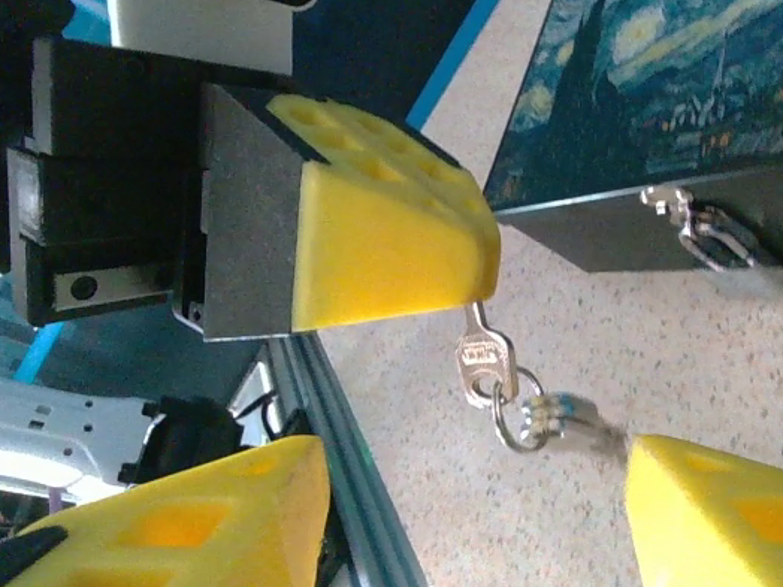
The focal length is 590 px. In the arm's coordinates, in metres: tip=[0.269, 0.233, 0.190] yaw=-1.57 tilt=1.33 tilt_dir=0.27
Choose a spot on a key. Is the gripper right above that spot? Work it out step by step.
Key: pixel (483, 353)
Going straight down, the gripper lands: right of the picture
Error right in the picture ~ -0.007 m
Error up in the picture ~ 0.028 m
Picture right, in the arm's axes = (cos(yaw), sin(yaw)) = (cos(-1.57), sin(-1.57)) = (0.001, -1.000)
Picture up, in the arm's axes = (-sin(yaw), cos(yaw)) = (1.000, 0.001)
Move = error right * picture right + error up * picture up = -0.007 * (0.001, -1.000) + 0.028 * (1.000, 0.001) = (0.028, 0.007) m
Target = tip + move = (0.269, 0.233) + (0.028, 0.007) = (0.297, 0.240) m
Distance to move = sqrt(0.028**2 + 0.007**2) = 0.029 m
Lined up (within 0.02 m)? 0.029 >= 0.02, so no
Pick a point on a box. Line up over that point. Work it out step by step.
Box: pixel (741, 54)
Going straight down, the gripper lands: right of the picture
Error right in the picture ~ 0.054 m (measured in the arm's xy plane; from this camera angle, the point appears left of the landing spot)
Error up in the picture ~ 0.166 m
Picture right, in the arm's axes = (cos(yaw), sin(yaw)) = (cos(-1.57), sin(-1.57)) = (0.001, -1.000)
Picture up, in the arm's axes = (-sin(yaw), cos(yaw)) = (1.000, 0.001)
Move = error right * picture right + error up * picture up = 0.054 * (0.001, -1.000) + 0.166 * (1.000, 0.001) = (0.166, -0.054) m
Target = tip + move = (0.269, 0.233) + (0.166, -0.054) = (0.435, 0.179) m
Distance to move = sqrt(0.166**2 + (-0.054)**2) = 0.175 m
Lined up before the move (within 0.02 m)? 0.175 >= 0.02, so no
